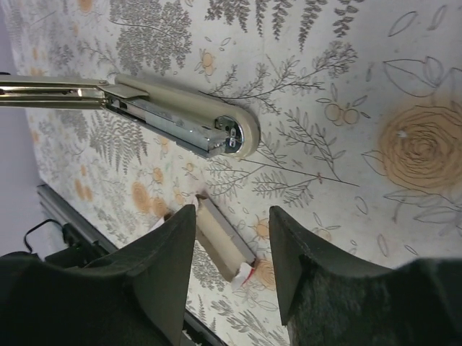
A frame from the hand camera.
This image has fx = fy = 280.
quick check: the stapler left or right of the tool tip left
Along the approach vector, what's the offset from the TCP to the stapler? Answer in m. roughly 0.067 meters
